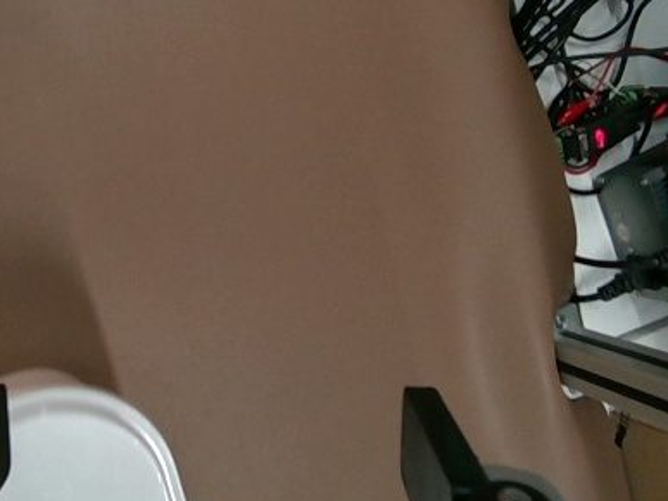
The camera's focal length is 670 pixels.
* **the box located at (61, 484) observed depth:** 12 inches
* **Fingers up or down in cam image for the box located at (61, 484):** down
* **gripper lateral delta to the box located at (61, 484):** 3 inches left
